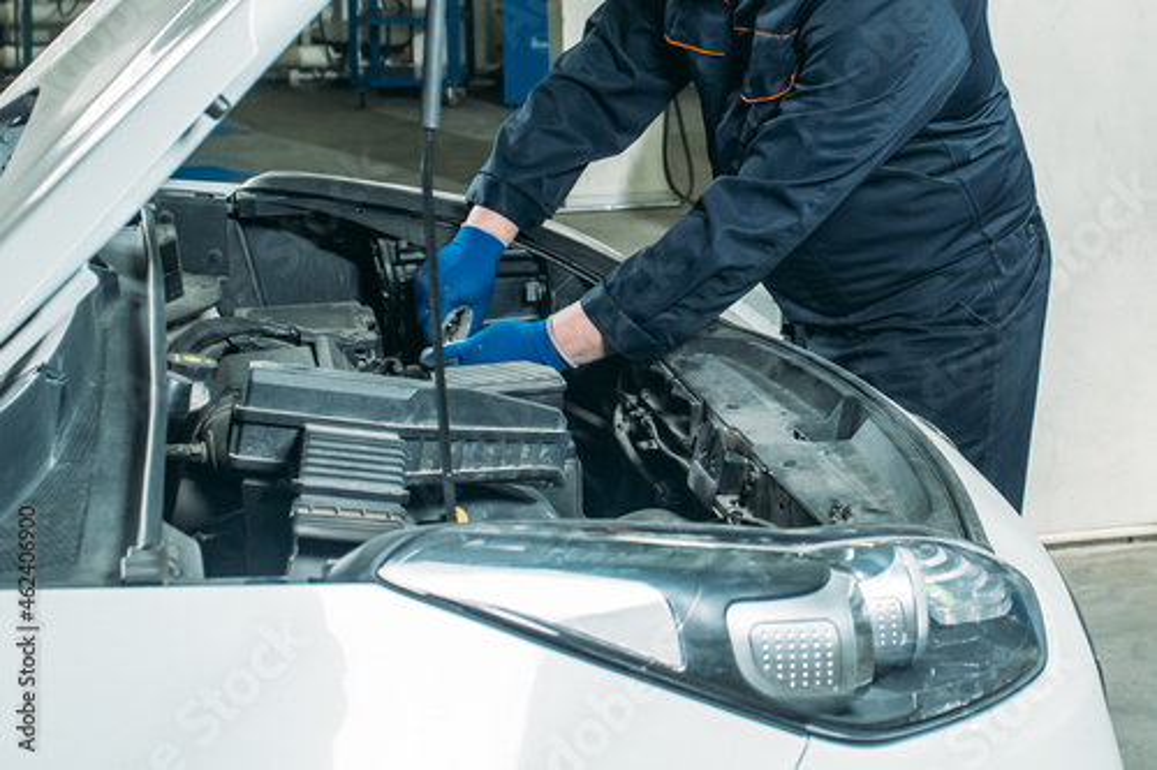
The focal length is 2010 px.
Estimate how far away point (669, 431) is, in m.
2.676
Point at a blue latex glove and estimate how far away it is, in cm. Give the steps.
Pixel: (507, 345)
Opposite edges: (445, 348), (554, 345)
Size in the image = sqrt((554 - 445)^2 + (348 - 345)^2) = 109 px
Physical size ≈ 14.7 cm
Depth = focal length * physical size / size in the image = 2010 * 14.7 / 109 = 271.1 cm
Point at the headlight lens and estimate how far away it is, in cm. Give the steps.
Pixel: (753, 616)
Opposite edges: (382, 565), (1040, 653)
Size in the image = sqrt((1040 - 382)^2 + (653 - 565)^2) = 664 px
Physical size ≈ 63.6 cm
Depth = focal length * physical size / size in the image = 2010 * 63.6 / 664 = 192.5 cm
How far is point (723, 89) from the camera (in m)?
2.838
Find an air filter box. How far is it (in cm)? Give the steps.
Pixel: (403, 417)
Opposite edges: (234, 408), (570, 445)
Size in the image = sqrt((570 - 234)^2 + (445 - 408)^2) = 338 px
Physical size ≈ 38.5 cm
Depth = focal length * physical size / size in the image = 2010 * 38.5 / 338 = 228.9 cm
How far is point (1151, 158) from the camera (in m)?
3.489
